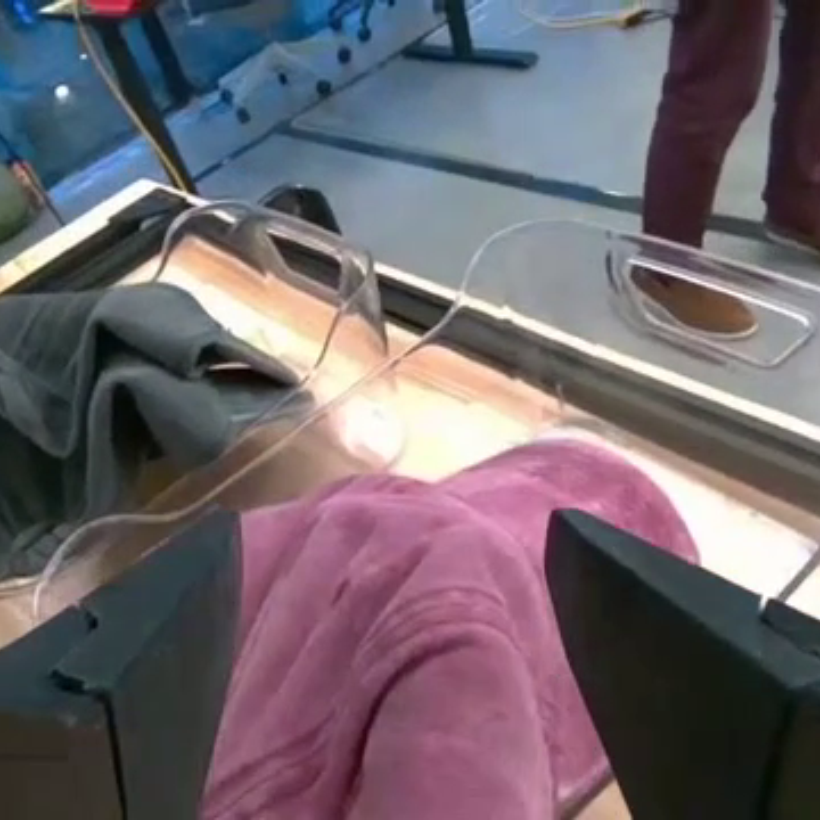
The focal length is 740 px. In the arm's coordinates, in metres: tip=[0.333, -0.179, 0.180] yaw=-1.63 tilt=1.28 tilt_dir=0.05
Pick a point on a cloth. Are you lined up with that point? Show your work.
Cloth: at (406, 709)
Going straight down, the gripper lands at: (487, 718)
Gap right in the image ≈ -0.015 m
Gap up in the image ≈ 0.005 m
Image right, in the arm's axes = (cos(yaw), sin(yaw)) = (cos(-1.63), sin(-1.63)) = (-0.059, -0.998)
Image up, in the arm's axes = (-sin(yaw), cos(yaw)) = (0.998, -0.059)
Move = gap right * image right + gap up * image up = -0.015 * (-0.059, -0.998) + 0.005 * (0.998, -0.059) = (0.006, 0.015) m
Target = tip + move = (0.333, -0.179) + (0.006, 0.015) = (0.339, -0.164) m
Distance to move = sqrt(0.006^2 + 0.015^2) = 0.016 m
Lined up (within 0.02 m)? 0.016 < 0.02, so yes
